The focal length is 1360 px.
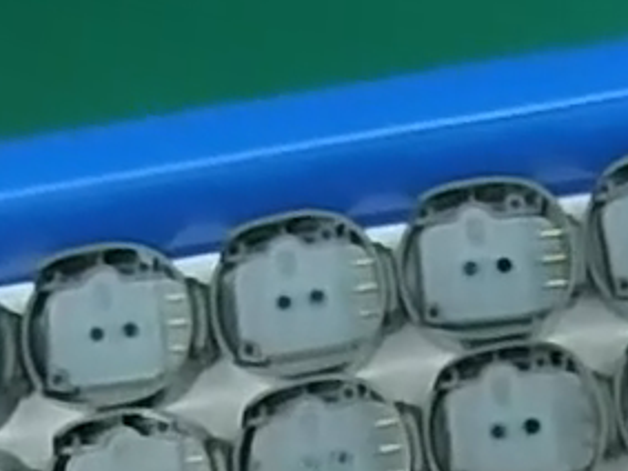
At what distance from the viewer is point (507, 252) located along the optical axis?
8.33 inches

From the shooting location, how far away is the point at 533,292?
21.0 centimetres

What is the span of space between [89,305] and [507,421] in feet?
0.221

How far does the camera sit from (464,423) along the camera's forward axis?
0.207 m

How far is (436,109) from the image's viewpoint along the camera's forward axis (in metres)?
0.210

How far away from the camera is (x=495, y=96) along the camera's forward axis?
0.208m

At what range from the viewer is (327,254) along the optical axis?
216 mm

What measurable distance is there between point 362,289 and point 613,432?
1.75 inches

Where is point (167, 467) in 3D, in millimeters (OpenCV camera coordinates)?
(-22, 36, 215)

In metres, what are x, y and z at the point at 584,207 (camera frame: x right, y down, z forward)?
(0.042, -0.004, 0.210)

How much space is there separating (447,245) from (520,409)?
28 millimetres

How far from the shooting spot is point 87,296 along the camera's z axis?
0.218 m

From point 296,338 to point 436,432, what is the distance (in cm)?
2.6

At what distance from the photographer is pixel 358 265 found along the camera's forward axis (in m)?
0.214

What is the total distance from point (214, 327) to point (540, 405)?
52 millimetres

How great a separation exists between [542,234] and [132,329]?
66 mm

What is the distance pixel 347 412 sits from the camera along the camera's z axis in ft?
0.692

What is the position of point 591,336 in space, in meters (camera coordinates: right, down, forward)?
(0.043, 0.016, 0.206)
